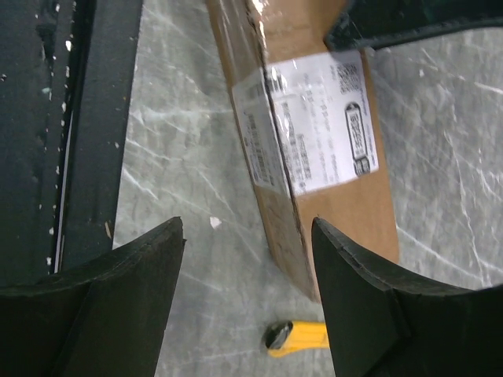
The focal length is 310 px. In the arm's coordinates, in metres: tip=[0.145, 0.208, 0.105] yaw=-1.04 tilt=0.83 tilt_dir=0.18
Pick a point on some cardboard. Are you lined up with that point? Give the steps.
Cardboard: pixel (259, 33)
Going straight down, the gripper lands at: (207, 197)
Offset right in the picture ≈ 0.015 m
Offset up in the picture ≈ 0.098 m
Picture right, in the arm's axes = (cos(yaw), sin(yaw)) = (cos(-1.04), sin(-1.04)) = (0.506, -0.862)
Picture up, in the arm's axes = (-sin(yaw), cos(yaw)) = (0.862, 0.506)
Move = offset right · picture right + offset up · picture up = 0.015 · (0.506, -0.862) + 0.098 · (0.862, 0.506) = (0.092, 0.037) m
Target = tip + move = (0.145, 0.208) + (0.092, 0.037) = (0.237, 0.245) m
Length of the move = √(0.092² + 0.037²) = 0.099 m
Lined up (within 0.02 m)? 0.099 ≥ 0.02, so no
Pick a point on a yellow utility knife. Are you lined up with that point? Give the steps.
Yellow utility knife: pixel (288, 337)
Going straight down, the gripper lands at: (207, 197)
Offset right in the picture ≈ 0.066 m
Offset up in the picture ≈ -0.125 m
Picture right, in the arm's axes = (cos(yaw), sin(yaw)) = (cos(-1.04), sin(-1.04)) = (0.506, -0.862)
Picture up, in the arm's axes = (-sin(yaw), cos(yaw)) = (0.862, 0.506)
Move = offset right · picture right + offset up · picture up = 0.066 · (0.506, -0.862) + (-0.125) · (0.862, 0.506) = (-0.074, -0.120) m
Target = tip + move = (0.145, 0.208) + (-0.074, -0.120) = (0.071, 0.088) m
Length of the move = √((-0.074)² + (-0.120)²) = 0.141 m
Lined up (within 0.02 m)? 0.141 ≥ 0.02, so no
